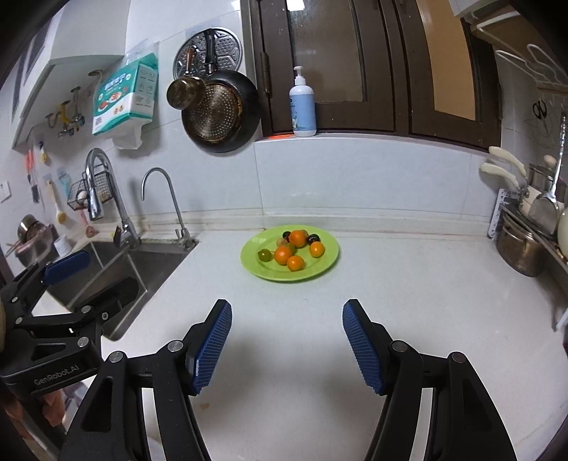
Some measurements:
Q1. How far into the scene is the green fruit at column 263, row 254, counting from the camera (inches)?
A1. It's about 18.5 in away.

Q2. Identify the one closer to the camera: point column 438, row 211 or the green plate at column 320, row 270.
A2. I'd say the green plate at column 320, row 270.

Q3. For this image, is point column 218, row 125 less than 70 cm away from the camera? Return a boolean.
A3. true

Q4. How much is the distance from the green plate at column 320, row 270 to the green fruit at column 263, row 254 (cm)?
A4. About 12.8 cm apart.

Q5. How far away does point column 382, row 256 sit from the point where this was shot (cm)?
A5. Maybe 46.1 cm.

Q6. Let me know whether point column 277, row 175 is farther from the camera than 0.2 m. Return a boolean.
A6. true

